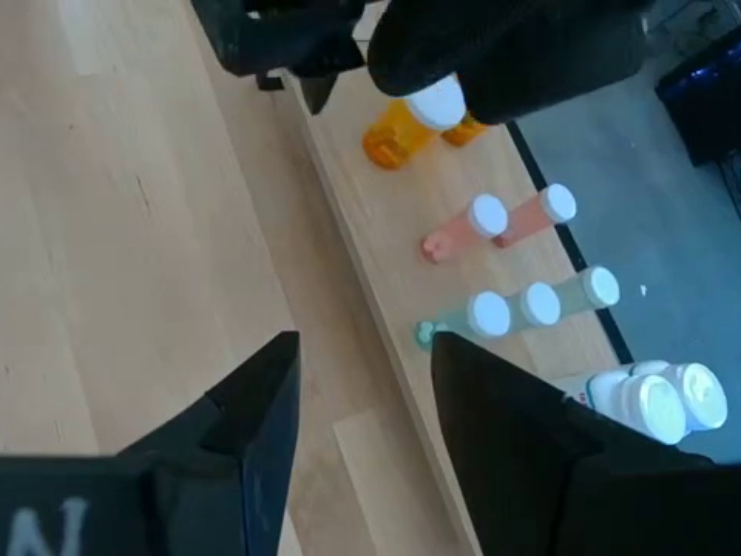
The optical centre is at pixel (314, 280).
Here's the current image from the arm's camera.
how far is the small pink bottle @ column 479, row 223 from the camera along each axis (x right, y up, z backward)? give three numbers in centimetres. [10.3, 3.3, -30.8]
